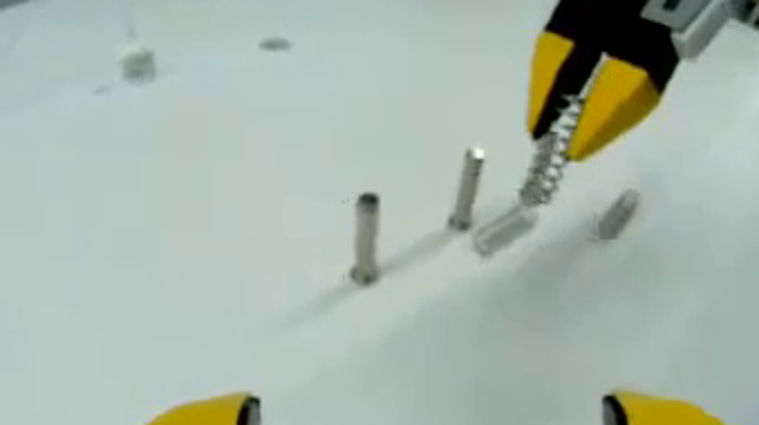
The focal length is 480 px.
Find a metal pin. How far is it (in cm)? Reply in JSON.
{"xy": [457, 222], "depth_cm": 30.9}
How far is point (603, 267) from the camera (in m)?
0.299
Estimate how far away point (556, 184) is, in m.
0.207
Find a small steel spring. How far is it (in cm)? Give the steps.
Location: (547, 162)
Edge pixels: (534, 205), (569, 99)
Apparent size = √((569 - 534)² + (205 - 99)²) = 112 px
Real size ≈ 5.0 cm
Distance from the camera = focal length · real size / apparent size = 480 · 5.0 / 112 = 21.4 cm
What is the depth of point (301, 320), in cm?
23.7
